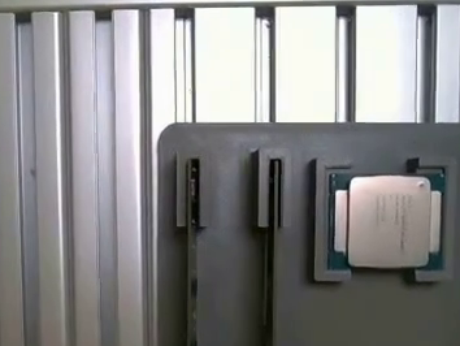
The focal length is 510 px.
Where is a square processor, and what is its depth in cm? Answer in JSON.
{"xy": [389, 207], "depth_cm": 23.3}
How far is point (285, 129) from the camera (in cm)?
24.6
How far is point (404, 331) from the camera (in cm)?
24.9
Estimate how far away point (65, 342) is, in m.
0.263
